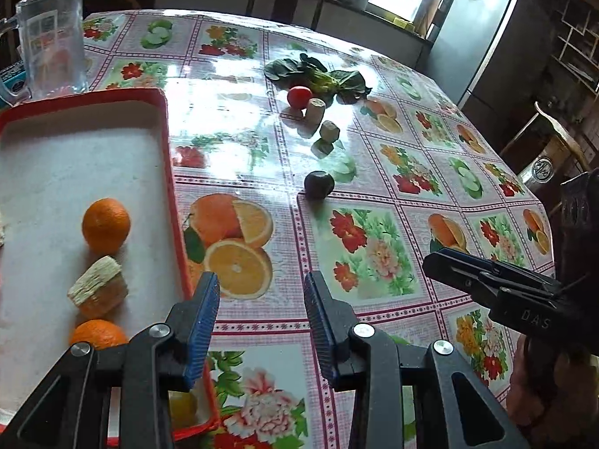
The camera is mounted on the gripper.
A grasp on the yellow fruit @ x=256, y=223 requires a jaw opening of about 1.1 in.
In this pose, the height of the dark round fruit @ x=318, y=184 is 0.8 in.
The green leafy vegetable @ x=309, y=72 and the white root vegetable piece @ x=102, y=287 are 15.2 in apart.
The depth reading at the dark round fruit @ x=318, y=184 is 9.3 in.
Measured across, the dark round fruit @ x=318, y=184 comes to 1.1 in.
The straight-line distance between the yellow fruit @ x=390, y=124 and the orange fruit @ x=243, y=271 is 13.7 in.
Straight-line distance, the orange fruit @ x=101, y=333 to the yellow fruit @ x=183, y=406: 2.2 in.
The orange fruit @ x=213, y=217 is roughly 1.5 in across.
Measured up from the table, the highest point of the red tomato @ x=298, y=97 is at 1.2 in.
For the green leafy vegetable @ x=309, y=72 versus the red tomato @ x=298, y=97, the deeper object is the green leafy vegetable.
